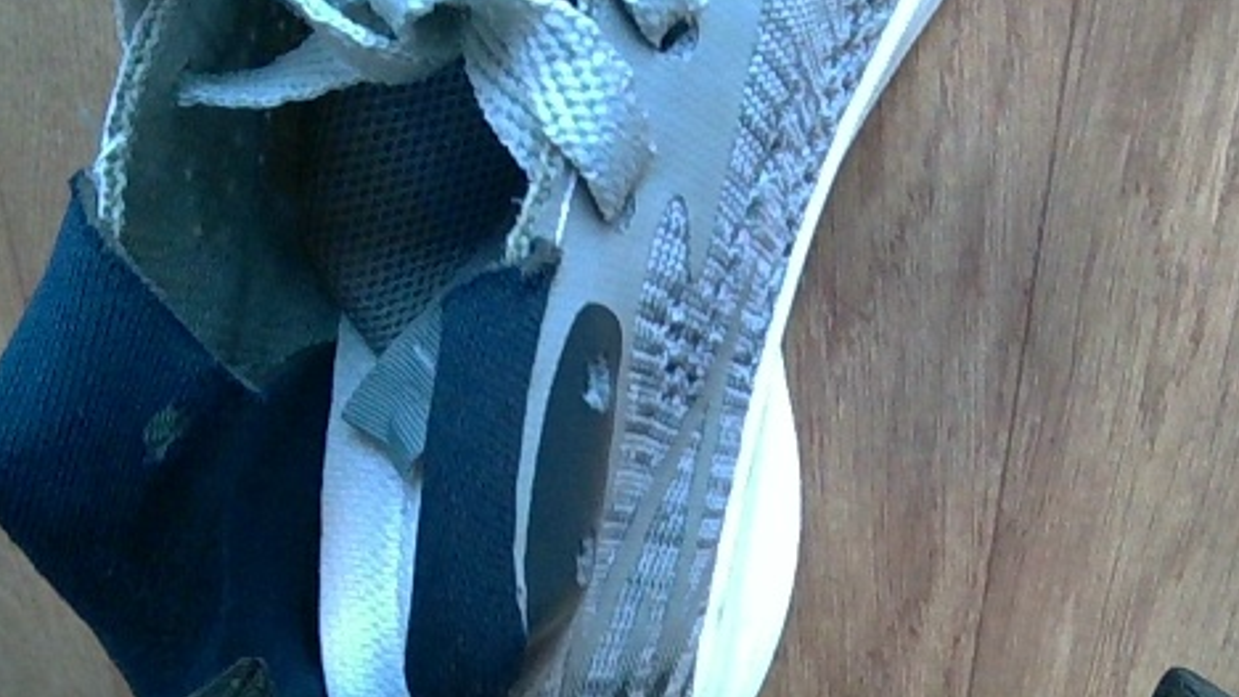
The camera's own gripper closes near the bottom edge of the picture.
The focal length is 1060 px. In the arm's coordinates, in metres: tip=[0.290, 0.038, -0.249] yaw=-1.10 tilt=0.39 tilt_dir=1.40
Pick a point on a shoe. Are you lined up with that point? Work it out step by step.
Shoe: pixel (493, 102)
Where the gripper would land: (833, 449)
Error right in the picture ≈ -0.017 m
Error up in the picture ≈ 0.053 m
Picture right, in the arm's axes = (cos(yaw), sin(yaw)) = (cos(-1.10), sin(-1.10)) = (0.454, -0.891)
Picture up, in the arm's axes = (-sin(yaw), cos(yaw)) = (0.891, 0.454)
Move = error right * picture right + error up * picture up = -0.017 * (0.454, -0.891) + 0.053 * (0.891, 0.454) = (0.040, 0.039) m
Goal = tip + move = (0.290, 0.038) + (0.040, 0.039) = (0.330, 0.077) m
Length of the move = sqrt(0.040^2 + 0.039^2) = 0.056 m
Lined up (within 0.02 m)? 0.056 >= 0.02, so no
